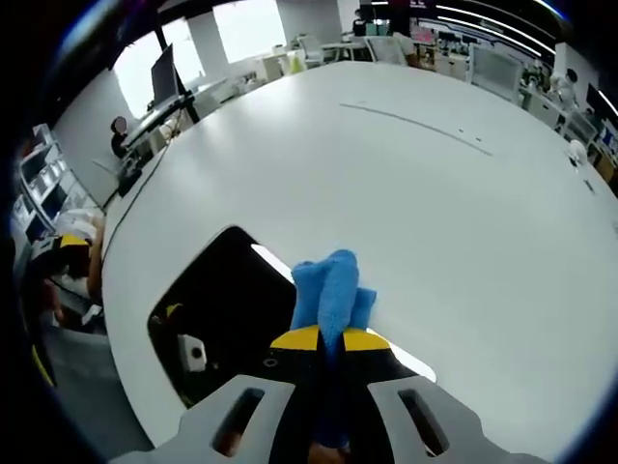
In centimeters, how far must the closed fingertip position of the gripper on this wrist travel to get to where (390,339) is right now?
4.0

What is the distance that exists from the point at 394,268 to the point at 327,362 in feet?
0.303

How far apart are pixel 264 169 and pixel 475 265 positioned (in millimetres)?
260

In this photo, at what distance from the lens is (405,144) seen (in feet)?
0.781

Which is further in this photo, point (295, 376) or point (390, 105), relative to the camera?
point (390, 105)

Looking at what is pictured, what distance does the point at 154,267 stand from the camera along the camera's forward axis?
0.190 metres

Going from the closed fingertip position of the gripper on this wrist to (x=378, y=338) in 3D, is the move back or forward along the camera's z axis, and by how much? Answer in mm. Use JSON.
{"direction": "back", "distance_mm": 40}

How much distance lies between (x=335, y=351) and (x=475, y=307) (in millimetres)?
117

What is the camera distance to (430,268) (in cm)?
14.4

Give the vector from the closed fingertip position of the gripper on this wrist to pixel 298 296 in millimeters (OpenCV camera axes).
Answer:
(-26, -17, 1)

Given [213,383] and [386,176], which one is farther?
[386,176]

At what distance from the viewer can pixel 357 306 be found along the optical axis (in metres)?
0.116

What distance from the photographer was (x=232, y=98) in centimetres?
363.6

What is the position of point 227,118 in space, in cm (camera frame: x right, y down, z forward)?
(-24.6, -31.2, 43.1)

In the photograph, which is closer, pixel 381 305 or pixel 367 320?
pixel 367 320

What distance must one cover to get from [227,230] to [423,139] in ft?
0.918

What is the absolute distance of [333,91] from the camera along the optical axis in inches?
16.12

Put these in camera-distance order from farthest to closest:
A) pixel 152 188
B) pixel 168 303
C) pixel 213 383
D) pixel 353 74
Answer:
pixel 353 74, pixel 152 188, pixel 168 303, pixel 213 383

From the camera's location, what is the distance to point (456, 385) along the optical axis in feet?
0.295

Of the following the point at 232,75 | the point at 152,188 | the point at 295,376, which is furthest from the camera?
the point at 232,75

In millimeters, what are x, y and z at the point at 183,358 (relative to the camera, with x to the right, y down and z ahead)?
(-119, 106, 124)

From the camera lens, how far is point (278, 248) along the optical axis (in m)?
0.176

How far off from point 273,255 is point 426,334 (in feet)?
0.443

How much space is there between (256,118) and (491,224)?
0.457 meters

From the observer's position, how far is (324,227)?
0.595 feet

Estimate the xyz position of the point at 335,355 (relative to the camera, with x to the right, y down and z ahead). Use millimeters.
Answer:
(7, 57, 86)

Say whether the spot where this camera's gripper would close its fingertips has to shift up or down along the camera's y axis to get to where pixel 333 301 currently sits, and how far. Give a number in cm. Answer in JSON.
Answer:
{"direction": "up", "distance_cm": 1.9}
